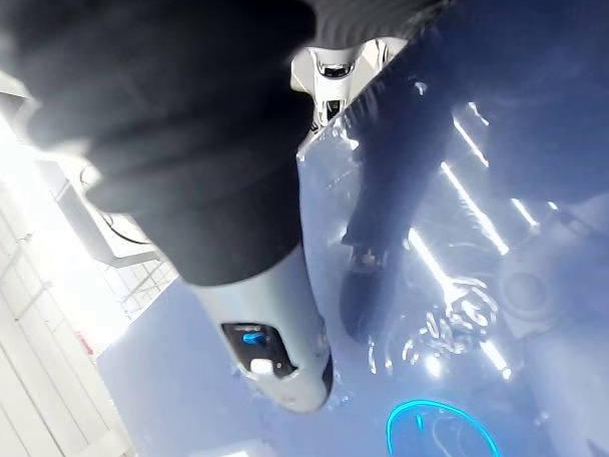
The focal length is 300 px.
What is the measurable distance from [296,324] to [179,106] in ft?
0.17

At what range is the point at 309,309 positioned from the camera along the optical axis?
0.248 feet

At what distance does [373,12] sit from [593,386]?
0.346ft

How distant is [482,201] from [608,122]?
0.02 metres

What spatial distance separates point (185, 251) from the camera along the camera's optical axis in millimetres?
58

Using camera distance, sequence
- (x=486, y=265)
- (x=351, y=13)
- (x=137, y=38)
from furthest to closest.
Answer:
(x=351, y=13), (x=486, y=265), (x=137, y=38)

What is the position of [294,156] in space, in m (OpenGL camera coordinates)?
(-0.002, 0.014, -0.062)

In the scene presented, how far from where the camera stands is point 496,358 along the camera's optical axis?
6.5 centimetres

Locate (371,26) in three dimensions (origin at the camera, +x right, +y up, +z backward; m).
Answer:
(0.021, 0.063, -0.098)

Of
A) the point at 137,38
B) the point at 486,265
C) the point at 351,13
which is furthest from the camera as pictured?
the point at 351,13

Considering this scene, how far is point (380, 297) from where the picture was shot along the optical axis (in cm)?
7.3

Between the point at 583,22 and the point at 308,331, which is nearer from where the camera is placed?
the point at 583,22

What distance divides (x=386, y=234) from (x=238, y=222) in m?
0.03

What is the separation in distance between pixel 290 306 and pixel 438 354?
0.04m

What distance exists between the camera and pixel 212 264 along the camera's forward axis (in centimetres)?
6.1

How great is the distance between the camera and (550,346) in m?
0.06

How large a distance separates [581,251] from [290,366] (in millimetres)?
67

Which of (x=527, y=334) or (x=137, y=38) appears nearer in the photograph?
(x=137, y=38)

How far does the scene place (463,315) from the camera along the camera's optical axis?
66 mm

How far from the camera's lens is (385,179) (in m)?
0.07

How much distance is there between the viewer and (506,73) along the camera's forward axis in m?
0.05

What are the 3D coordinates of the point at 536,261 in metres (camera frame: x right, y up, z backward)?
(0.045, -0.006, -0.059)
